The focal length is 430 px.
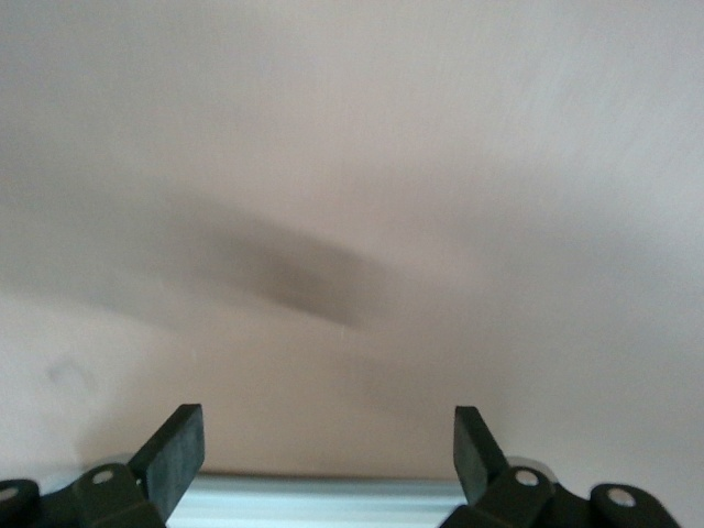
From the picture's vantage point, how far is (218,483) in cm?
26.3

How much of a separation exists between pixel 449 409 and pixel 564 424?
73 mm

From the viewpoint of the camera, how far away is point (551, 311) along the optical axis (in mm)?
219

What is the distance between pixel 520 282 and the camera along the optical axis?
21.1cm

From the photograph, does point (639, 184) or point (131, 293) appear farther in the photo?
point (131, 293)

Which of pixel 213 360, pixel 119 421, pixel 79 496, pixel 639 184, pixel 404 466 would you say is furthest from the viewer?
pixel 404 466

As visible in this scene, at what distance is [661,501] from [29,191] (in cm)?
41.9

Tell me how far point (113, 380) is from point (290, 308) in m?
0.112

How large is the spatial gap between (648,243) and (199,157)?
0.690 feet

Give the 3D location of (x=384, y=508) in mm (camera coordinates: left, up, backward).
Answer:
(-18, -148, -261)

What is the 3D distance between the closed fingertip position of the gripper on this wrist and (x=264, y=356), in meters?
0.078

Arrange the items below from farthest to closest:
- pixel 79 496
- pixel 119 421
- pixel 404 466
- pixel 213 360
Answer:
pixel 404 466
pixel 119 421
pixel 213 360
pixel 79 496

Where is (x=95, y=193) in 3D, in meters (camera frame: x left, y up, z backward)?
(0.115, 0.033, -0.187)

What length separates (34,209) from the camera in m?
0.190

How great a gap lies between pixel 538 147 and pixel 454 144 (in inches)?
1.42

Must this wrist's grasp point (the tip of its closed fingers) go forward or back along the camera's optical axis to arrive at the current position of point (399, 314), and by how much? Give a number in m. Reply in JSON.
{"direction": "forward", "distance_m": 0.055}

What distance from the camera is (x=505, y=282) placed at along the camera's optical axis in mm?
211

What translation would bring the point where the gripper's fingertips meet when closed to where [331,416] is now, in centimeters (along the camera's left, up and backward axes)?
(0.4, -2.5, -8.7)

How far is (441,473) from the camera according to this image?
277 mm

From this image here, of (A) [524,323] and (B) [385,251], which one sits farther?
(A) [524,323]

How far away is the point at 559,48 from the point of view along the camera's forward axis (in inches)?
6.42

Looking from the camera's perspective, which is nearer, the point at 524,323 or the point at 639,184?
the point at 639,184

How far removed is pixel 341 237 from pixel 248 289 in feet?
0.178

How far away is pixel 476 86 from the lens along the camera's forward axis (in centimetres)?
16.9

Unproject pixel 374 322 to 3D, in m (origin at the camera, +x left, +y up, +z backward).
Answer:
(-0.010, -0.028, -0.221)

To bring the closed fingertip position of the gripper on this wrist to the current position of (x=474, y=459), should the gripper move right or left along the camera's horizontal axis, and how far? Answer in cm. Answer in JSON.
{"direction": "right", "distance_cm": 4.6}

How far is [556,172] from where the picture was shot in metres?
0.186
